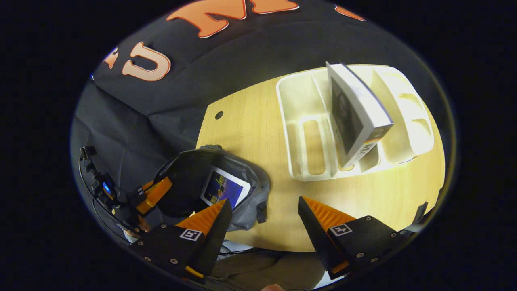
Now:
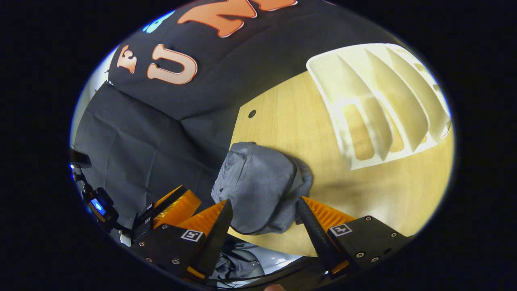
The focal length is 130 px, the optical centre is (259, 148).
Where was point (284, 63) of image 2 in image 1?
[257, 68]
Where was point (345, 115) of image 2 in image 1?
[305, 131]
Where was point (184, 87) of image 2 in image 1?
[154, 84]
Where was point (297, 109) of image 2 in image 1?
[261, 118]
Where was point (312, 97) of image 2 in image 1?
[278, 107]
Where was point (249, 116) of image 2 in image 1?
[216, 117]
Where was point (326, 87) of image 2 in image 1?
[291, 107]
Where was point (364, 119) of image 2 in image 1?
[321, 136]
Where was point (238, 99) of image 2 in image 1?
[207, 98]
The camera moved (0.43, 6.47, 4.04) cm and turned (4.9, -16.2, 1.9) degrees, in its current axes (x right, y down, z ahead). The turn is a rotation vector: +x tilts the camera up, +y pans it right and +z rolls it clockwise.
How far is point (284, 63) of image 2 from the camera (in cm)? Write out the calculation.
Same point in image 1: (257, 68)
Lens distortion: too large to triangulate
Depth by eye ≈ 44.3 cm
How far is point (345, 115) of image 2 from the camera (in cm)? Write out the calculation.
Same point in image 1: (305, 131)
Lens distortion: too large to triangulate
Depth by eye ≈ 28.0 cm
